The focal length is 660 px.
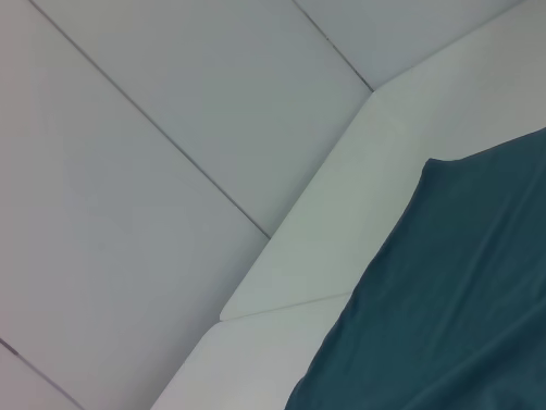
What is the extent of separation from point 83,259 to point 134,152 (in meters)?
0.189

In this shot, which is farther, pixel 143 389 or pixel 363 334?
pixel 143 389

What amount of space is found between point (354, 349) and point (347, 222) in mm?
289

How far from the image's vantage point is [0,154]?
95.7cm

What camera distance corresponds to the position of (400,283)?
64.7cm

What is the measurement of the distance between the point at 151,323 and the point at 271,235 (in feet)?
0.836

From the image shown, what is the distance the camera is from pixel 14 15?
1.011 meters

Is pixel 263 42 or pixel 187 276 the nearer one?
pixel 187 276

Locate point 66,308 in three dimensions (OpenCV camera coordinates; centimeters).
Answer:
(-29.4, 14.7, 95.2)

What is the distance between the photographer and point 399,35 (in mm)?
1192

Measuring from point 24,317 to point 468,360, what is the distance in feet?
2.161

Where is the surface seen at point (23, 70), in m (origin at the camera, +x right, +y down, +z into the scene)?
(-0.376, -0.203, 0.999)

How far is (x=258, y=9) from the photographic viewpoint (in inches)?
48.66

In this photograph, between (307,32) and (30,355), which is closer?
(30,355)

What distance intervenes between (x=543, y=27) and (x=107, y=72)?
2.145ft

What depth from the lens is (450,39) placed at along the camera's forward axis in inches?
44.75

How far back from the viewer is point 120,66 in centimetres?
107.6

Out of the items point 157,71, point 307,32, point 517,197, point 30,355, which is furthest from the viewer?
point 307,32

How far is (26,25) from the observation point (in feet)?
3.335

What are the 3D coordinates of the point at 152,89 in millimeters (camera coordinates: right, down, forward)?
(-200, -192, 1094)

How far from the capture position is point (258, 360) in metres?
0.770

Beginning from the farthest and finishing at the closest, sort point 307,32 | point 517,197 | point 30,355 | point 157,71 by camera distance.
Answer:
point 307,32 > point 157,71 > point 30,355 > point 517,197

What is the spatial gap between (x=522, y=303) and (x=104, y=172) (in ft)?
2.313
